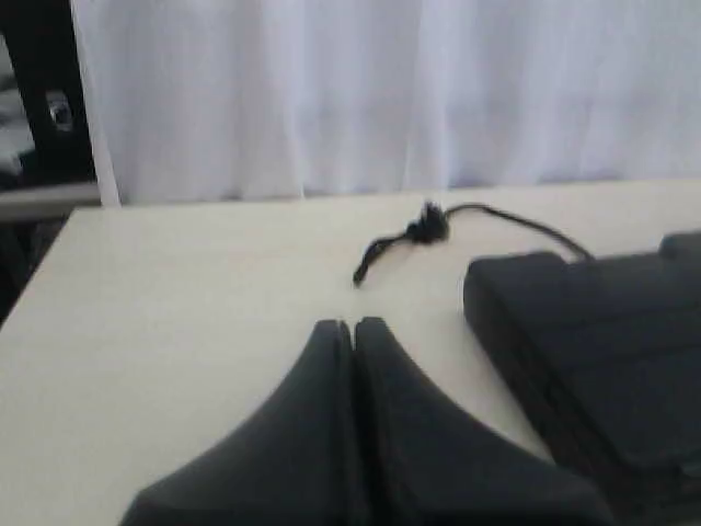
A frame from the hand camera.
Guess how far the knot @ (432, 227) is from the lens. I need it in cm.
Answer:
59.3 cm
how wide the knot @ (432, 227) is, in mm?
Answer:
35 mm
